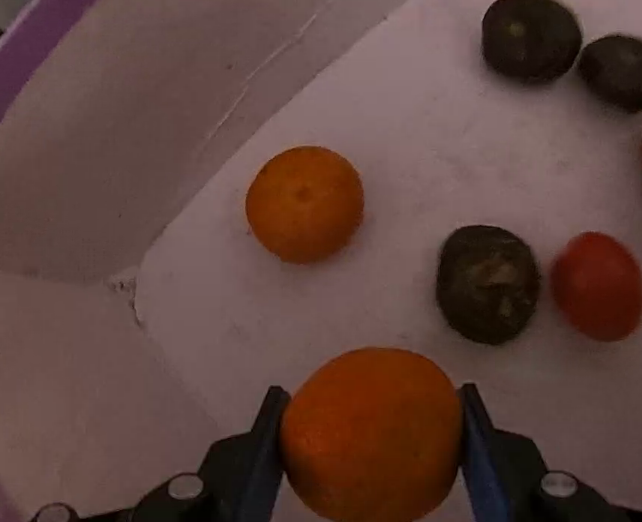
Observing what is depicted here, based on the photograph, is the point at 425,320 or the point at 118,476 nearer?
the point at 118,476

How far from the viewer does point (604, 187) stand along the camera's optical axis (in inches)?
6.48

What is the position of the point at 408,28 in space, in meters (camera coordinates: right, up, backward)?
(0.038, 0.109, -0.194)

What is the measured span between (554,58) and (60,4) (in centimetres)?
17.0

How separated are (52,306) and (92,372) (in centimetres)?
2.9

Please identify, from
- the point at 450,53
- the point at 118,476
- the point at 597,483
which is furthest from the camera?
the point at 450,53

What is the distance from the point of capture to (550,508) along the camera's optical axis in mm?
66

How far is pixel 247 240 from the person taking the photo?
195 millimetres

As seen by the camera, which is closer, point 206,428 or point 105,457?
point 105,457

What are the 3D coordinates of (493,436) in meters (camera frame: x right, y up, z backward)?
(0.038, -0.039, -0.093)

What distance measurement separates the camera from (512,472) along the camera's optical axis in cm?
8.0

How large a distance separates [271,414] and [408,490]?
1.52 inches

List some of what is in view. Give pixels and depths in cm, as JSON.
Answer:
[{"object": "red tomato", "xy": [599, 284], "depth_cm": 13.7}, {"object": "purple-rimmed white box", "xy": [25, 211], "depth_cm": 12.8}]

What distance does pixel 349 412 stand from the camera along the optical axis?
10.2cm

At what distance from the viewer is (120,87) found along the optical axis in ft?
0.425

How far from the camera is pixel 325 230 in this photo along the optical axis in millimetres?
162

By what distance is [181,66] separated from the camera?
143 millimetres

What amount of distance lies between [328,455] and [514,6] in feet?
0.564
